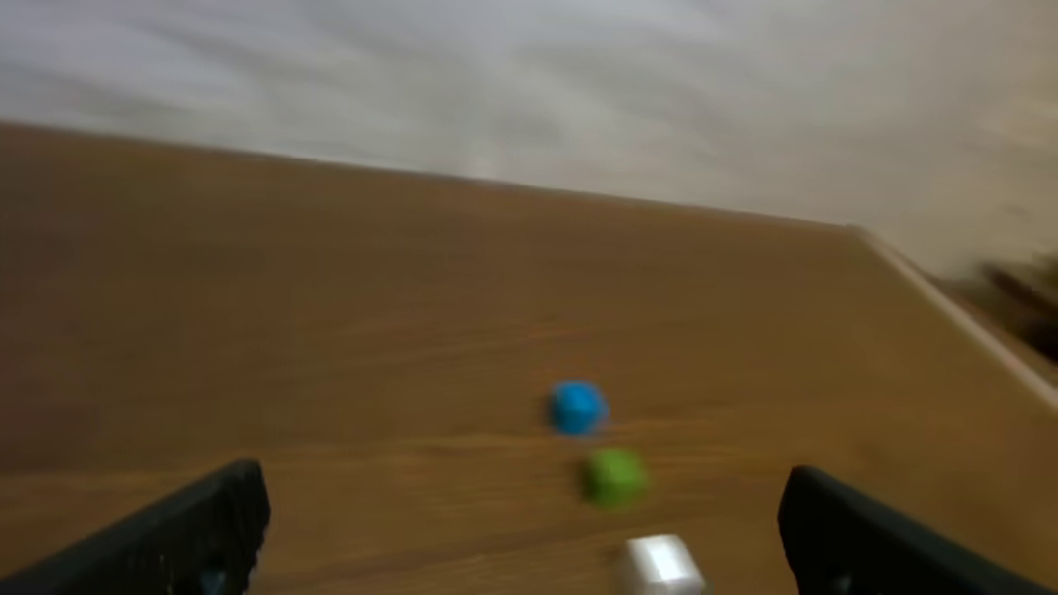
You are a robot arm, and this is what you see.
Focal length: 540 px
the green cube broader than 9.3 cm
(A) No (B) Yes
A
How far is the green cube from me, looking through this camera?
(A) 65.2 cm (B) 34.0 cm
B
